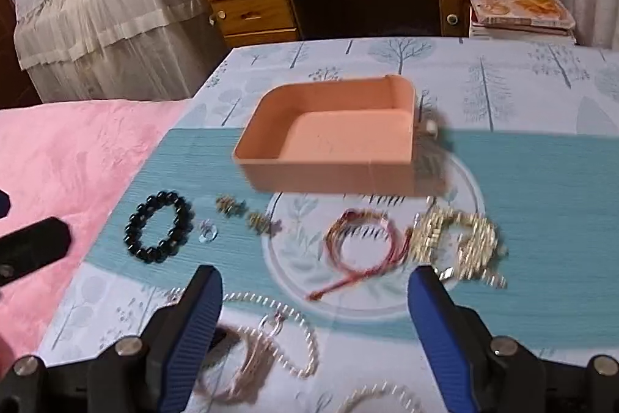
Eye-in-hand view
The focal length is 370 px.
> Would making a life-size cutout of the pink tray at (329, 137) as large as the jewelry at (386, 389) really is require scaling it up?
no
> Would a negative result for the width of the jewelry at (386, 389) minus the width of the pink tray at (329, 137) indicate a calculation mistake?
no
